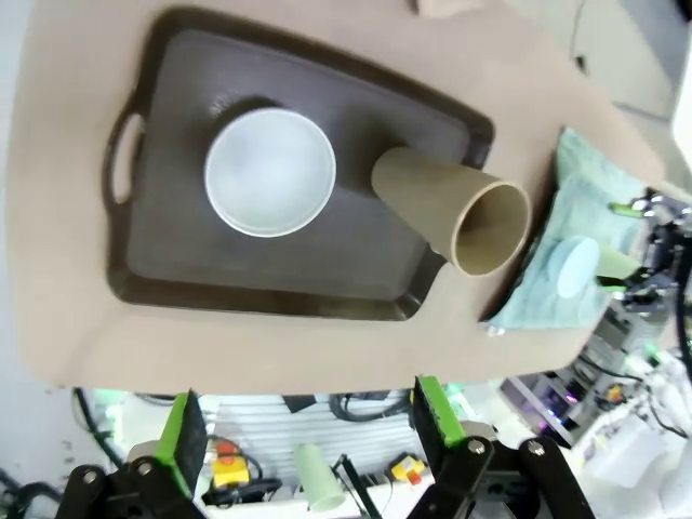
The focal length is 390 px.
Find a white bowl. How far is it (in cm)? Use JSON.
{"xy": [270, 168], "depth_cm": 35.8}
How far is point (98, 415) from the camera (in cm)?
58.5
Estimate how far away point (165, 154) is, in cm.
33.1
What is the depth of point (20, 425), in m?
1.348
